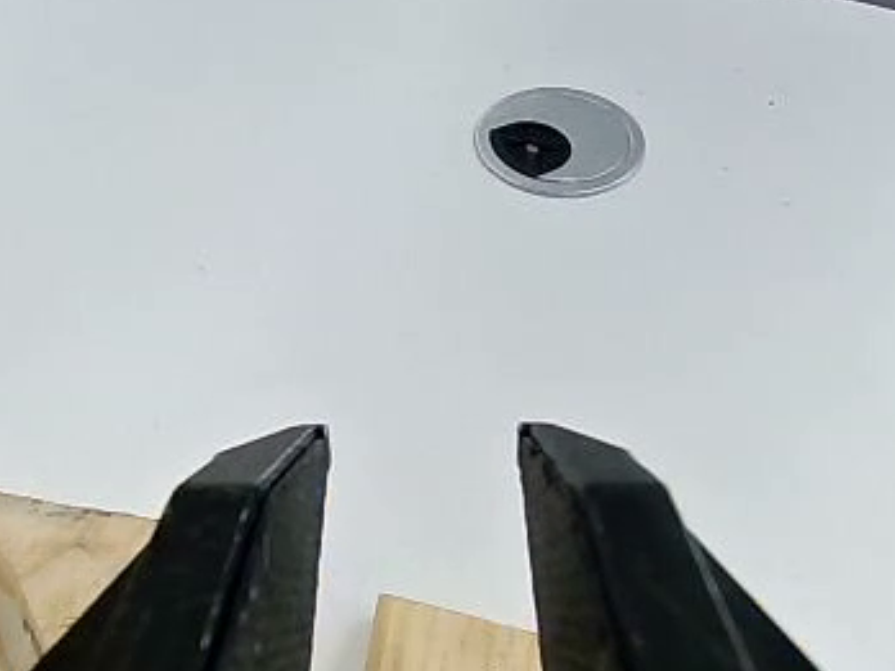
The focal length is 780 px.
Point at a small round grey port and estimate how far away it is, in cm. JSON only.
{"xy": [551, 140], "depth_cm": 27.4}
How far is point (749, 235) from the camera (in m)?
0.249
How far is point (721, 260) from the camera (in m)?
0.243
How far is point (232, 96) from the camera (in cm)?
28.8
